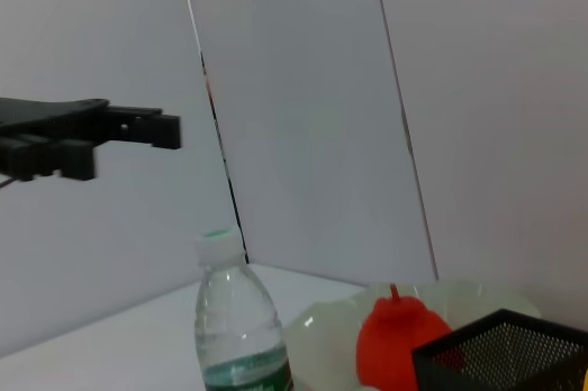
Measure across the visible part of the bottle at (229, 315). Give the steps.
Actual size ≈ 5.4 cm
Edges: (195, 322), (274, 307)
Size in pixels = √((274 − 195)² + (322 − 307)²) = 80 px
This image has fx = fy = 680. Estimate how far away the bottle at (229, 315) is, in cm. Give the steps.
Depth = focal length × actual size / size in pixels = 680 × 5.4 / 80 = 45.9 cm
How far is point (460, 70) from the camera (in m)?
0.62
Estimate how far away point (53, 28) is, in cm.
91.2
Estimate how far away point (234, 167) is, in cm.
102.3
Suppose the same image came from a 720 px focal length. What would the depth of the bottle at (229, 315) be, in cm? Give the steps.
Depth = focal length × actual size / size in pixels = 720 × 5.4 / 80 = 48.6 cm
